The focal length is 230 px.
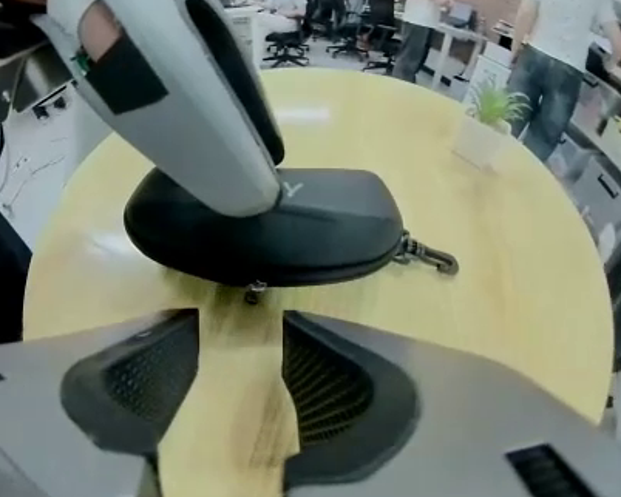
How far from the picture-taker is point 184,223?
10.8cm

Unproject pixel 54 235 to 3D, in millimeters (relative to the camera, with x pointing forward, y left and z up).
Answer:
(130, 221, -1)

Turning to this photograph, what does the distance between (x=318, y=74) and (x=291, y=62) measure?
2.824m

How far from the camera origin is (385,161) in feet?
0.749

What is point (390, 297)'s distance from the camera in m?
0.153

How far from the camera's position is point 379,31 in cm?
194.4

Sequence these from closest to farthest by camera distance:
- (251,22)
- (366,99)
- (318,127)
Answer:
1. (318,127)
2. (366,99)
3. (251,22)

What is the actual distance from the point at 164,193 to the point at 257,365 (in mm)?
108

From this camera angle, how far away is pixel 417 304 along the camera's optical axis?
6.00 inches

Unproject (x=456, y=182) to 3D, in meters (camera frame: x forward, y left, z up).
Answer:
(0.223, -0.149, 0.058)

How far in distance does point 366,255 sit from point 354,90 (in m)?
0.320

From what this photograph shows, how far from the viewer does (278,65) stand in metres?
2.295

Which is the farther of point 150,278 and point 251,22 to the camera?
point 251,22

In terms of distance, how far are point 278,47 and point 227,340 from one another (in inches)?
128.11

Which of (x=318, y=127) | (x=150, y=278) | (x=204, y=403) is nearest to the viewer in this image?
(x=204, y=403)

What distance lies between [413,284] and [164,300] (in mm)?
160

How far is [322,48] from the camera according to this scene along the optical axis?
9.811ft

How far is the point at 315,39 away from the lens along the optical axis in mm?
3325

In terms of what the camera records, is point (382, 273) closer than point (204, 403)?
No

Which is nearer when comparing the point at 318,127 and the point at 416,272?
the point at 416,272

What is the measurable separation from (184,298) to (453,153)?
30.6 centimetres

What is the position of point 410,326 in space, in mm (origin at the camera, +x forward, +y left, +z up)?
(145, -60, -47)

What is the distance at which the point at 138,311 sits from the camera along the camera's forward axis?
0.128 m
